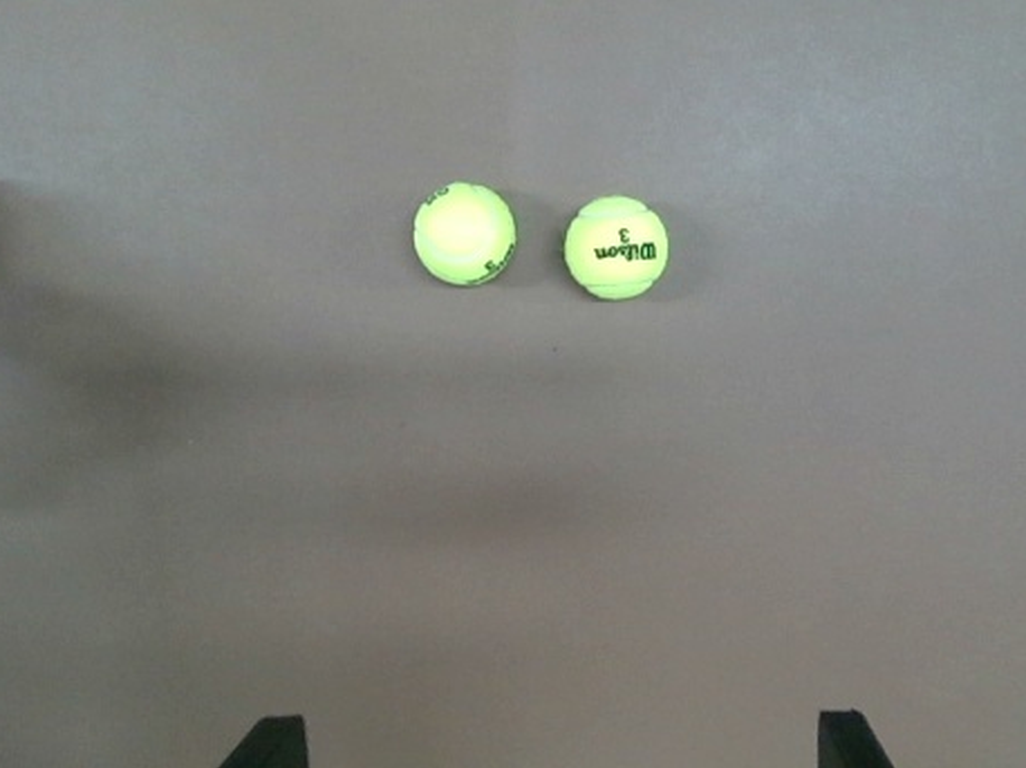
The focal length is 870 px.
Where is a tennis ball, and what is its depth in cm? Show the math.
Pixel: (612, 236)
Opposite edges: (565, 248), (666, 248)
Span in pixels = 666 - 565 = 101 px
Actual span ~ 6.5 cm
Depth = focal length * actual span / span in pixels = 870 * 6.5 / 101 = 56.0 cm
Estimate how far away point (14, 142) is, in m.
0.613
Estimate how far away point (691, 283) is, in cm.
61.8
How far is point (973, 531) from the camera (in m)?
0.644
